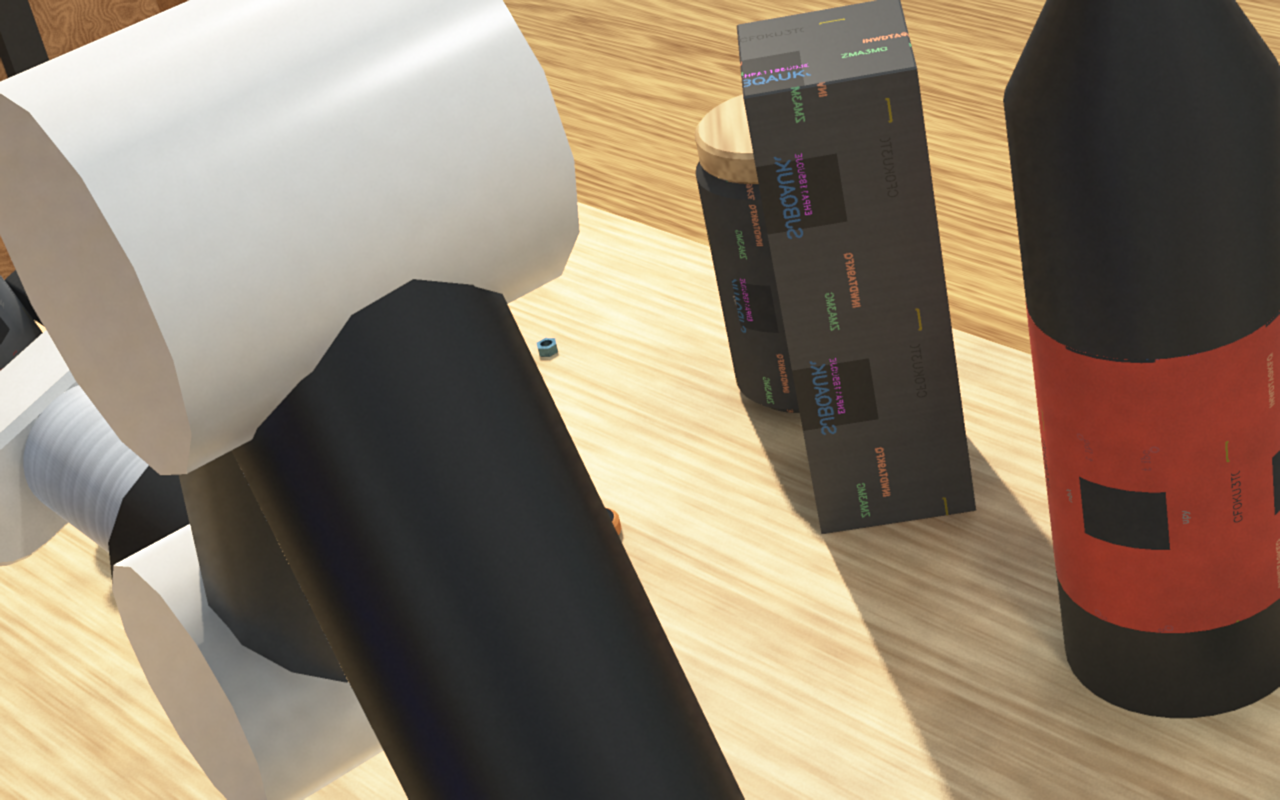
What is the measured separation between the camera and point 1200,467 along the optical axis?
0.771m

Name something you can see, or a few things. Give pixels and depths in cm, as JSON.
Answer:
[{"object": "nut", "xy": [547, 347], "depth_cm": 112.4}]

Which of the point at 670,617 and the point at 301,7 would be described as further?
the point at 670,617

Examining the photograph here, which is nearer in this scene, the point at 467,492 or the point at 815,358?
the point at 467,492

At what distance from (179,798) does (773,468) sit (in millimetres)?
292

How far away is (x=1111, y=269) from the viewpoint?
0.735 metres

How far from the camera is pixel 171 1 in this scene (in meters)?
3.564

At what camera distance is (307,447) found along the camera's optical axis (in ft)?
1.585

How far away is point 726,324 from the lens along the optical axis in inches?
40.97

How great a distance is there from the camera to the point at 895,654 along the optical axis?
891mm

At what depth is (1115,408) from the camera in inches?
30.14

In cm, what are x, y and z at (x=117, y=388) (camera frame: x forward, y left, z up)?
(49.7, 11.3, 0.2)

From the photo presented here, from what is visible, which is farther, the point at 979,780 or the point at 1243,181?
the point at 979,780

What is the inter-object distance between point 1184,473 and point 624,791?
337mm

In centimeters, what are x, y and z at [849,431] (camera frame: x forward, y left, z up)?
(93.6, -8.5, -1.3)

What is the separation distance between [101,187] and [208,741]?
0.302 metres

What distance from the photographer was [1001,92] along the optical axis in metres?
2.850

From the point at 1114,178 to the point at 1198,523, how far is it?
5.37 inches
